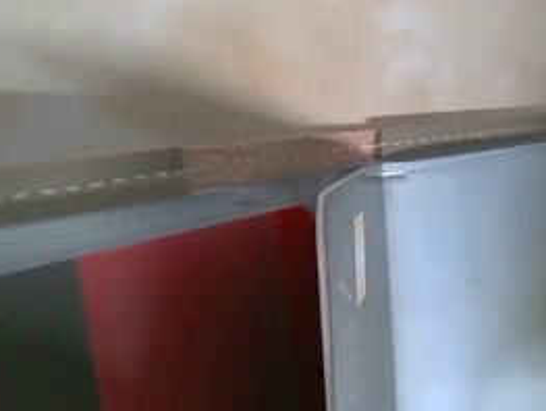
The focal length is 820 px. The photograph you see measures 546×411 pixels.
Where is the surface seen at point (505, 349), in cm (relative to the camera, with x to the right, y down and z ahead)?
(4.2, 2.6, 14.4)

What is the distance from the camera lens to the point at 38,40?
3.95 inches

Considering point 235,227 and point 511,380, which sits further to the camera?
point 511,380

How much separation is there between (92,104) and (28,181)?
0.043 feet

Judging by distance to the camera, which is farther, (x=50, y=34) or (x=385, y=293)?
(x=385, y=293)

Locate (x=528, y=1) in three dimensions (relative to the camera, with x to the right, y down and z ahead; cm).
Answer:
(4.9, -3.9, 15.7)

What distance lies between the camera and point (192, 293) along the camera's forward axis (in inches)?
4.22

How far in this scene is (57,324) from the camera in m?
0.097

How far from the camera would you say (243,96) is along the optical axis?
0.387 feet

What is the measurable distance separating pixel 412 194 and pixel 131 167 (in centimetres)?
4.8

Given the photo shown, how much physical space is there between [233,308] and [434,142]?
2.03 inches

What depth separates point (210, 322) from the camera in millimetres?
109

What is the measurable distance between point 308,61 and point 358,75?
0.033 feet

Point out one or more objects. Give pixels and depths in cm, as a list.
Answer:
- card holder [474, 347]: 13.9 cm

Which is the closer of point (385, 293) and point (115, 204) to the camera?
point (115, 204)

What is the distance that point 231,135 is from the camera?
0.382 ft

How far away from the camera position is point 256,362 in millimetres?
112

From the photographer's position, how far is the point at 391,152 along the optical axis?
133 millimetres
